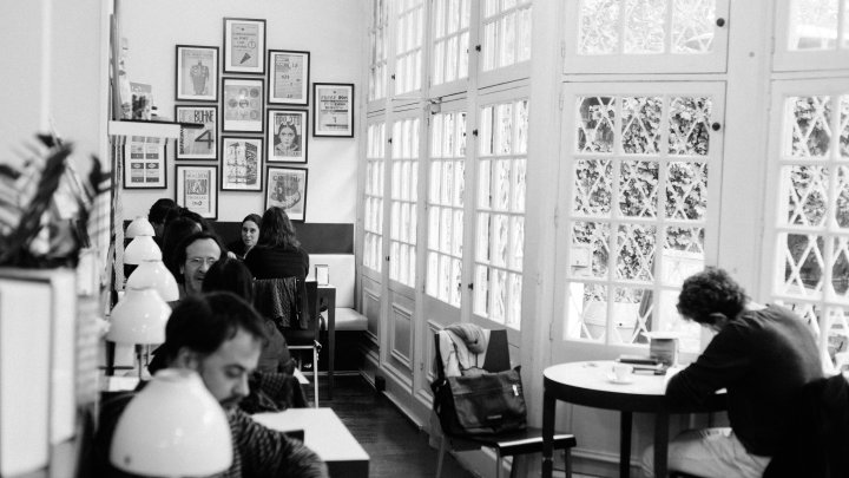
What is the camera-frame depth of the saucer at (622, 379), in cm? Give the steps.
Edge pixels: (608, 378), (632, 380)
Actual size across the view ≈ 11.6 cm
Apparent size = sqrt((632 - 608)^2 + (380 - 378)^2) = 24 px
Focal length ≈ 1060 px
Distance = focal length * actual size / apparent size = 1060 * 11.6 / 24 = 512.3 cm
